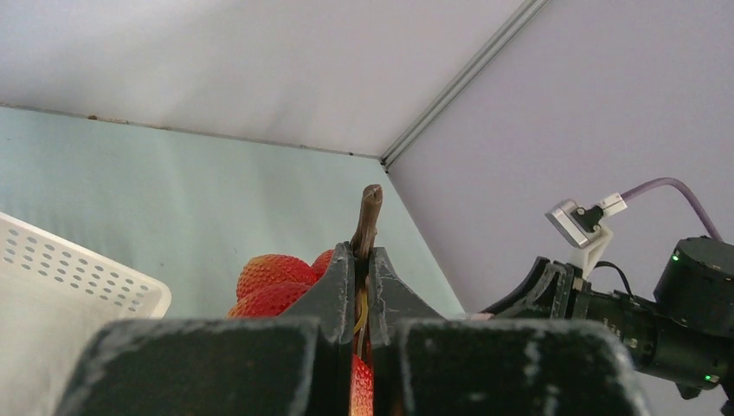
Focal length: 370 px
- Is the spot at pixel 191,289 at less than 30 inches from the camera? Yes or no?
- yes
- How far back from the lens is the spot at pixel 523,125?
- 31.8 inches from the camera.
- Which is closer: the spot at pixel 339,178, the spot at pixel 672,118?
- The spot at pixel 672,118 is nearer.
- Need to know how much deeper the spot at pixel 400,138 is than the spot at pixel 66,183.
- Close to 20.9 inches.
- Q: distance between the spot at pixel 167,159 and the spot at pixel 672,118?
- About 33.4 inches, straight-line.
